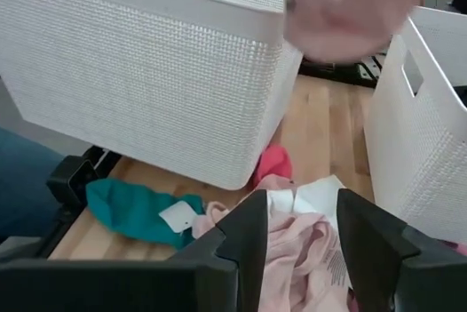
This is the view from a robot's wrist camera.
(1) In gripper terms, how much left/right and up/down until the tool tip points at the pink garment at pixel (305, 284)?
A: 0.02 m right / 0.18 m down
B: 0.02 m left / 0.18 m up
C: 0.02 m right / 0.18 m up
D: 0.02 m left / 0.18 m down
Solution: A
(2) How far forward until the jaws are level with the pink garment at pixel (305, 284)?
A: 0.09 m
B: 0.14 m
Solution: B
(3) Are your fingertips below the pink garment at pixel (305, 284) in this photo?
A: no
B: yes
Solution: A
